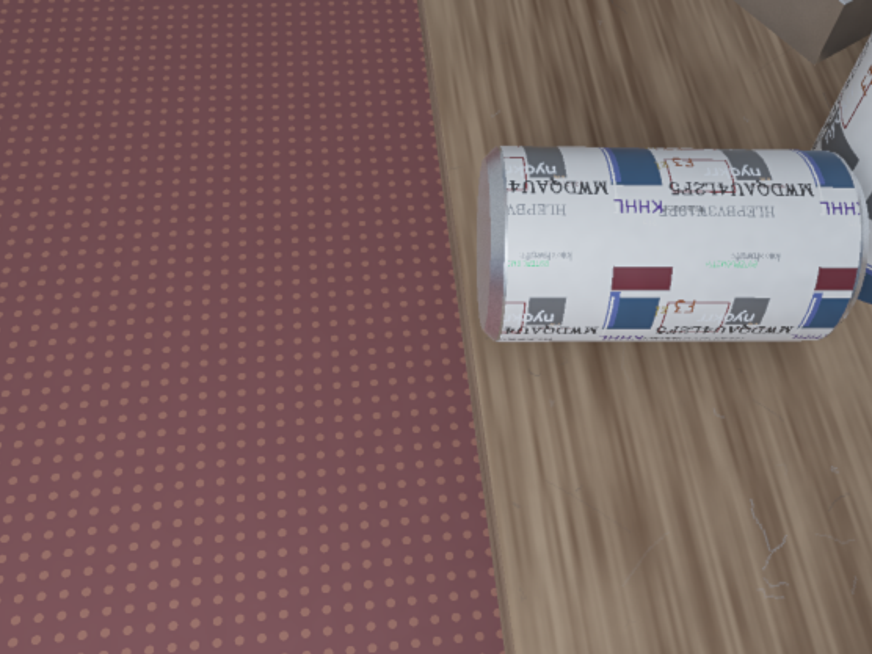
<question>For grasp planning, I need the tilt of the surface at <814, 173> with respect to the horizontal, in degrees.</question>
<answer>8</answer>
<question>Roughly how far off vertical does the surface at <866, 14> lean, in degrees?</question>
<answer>0</answer>
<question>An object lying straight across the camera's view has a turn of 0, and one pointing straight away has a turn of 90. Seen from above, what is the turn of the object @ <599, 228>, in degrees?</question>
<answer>1</answer>
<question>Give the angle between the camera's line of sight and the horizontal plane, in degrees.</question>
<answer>57</answer>
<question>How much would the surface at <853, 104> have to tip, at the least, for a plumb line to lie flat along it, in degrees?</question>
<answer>1</answer>
